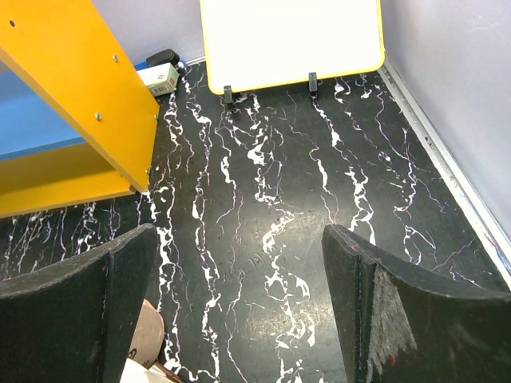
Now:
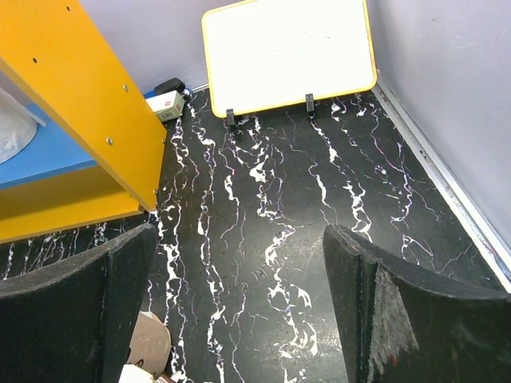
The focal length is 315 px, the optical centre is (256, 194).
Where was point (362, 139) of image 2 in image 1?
[367, 123]
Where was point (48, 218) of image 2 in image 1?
[33, 196]
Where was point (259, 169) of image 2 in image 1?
[258, 151]
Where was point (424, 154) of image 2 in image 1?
[429, 141]
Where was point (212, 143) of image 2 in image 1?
[208, 121]
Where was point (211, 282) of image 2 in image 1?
[207, 269]
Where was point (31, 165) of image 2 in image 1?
[13, 140]
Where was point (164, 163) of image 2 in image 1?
[157, 141]
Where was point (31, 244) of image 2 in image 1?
[16, 223]
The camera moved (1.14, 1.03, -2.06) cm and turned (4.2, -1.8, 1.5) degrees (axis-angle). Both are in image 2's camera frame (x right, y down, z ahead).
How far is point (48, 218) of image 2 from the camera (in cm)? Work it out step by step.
In image 1: (33, 196)
Lens distortion: small
Corrected for the turn = (33, 196) rotated by (-4.2, 1.8, -1.5) degrees = (47, 224)
Disparity in y = 224 − 218 = 6 px, too small to triangulate
Depth ≈ 58.8 cm
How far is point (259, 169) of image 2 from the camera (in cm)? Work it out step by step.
In image 1: (258, 151)
Lens distortion: small
Corrected for the turn = (258, 151) rotated by (-4.2, 1.8, -1.5) degrees = (267, 174)
Disparity in x = 267 − 259 = 8 px, too small to triangulate
Depth ≈ 52.8 cm
